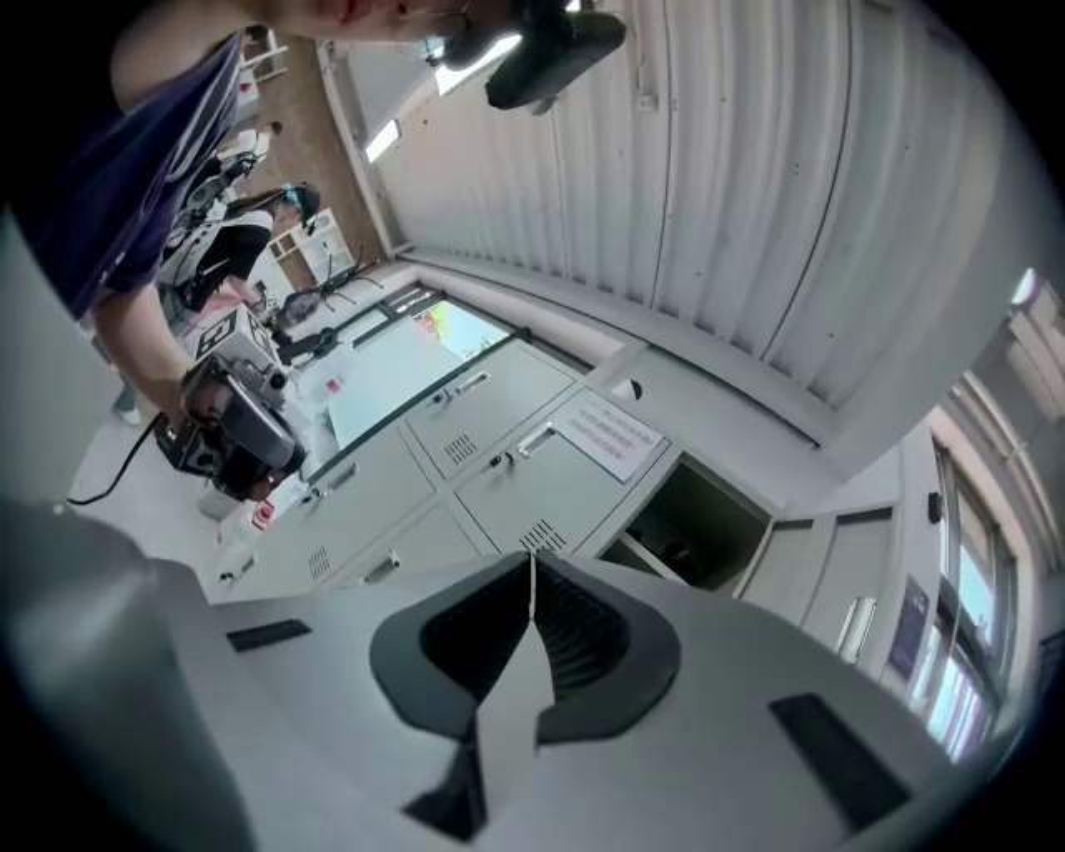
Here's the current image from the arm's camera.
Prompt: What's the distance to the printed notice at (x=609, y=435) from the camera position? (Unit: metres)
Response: Around 0.560 m.

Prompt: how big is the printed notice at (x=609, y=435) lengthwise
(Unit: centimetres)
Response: Around 24.7 cm.

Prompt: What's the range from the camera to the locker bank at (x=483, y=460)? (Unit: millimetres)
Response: Around 563 mm.

